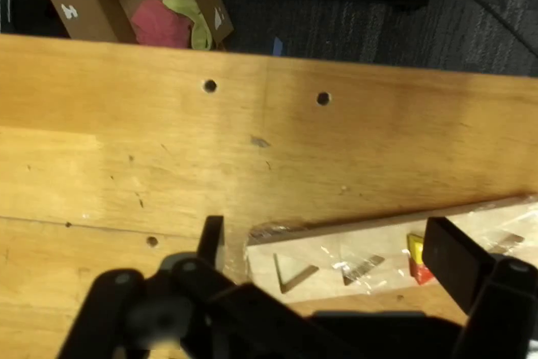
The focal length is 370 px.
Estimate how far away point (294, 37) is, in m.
1.088
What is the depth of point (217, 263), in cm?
13.0
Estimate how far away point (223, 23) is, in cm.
85.5
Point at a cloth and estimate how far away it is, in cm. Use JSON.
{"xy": [164, 26], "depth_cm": 103.7}
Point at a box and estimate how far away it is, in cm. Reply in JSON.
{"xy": [96, 13], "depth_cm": 89.7}
